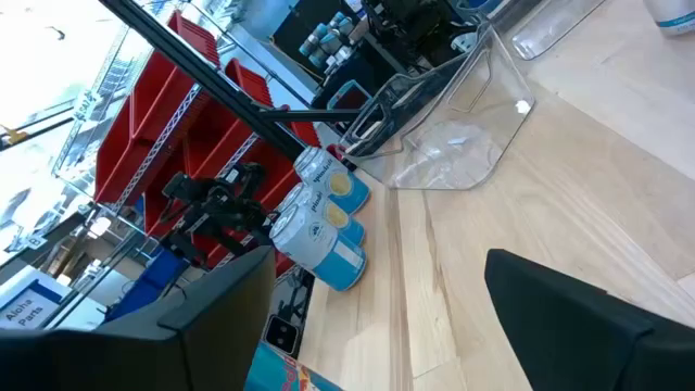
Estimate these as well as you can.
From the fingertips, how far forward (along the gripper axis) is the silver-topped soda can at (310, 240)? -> about 28.6 centimetres
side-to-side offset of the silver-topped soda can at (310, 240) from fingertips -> left 5.8 centimetres
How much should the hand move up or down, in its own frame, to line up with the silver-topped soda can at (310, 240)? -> down 14.4 centimetres
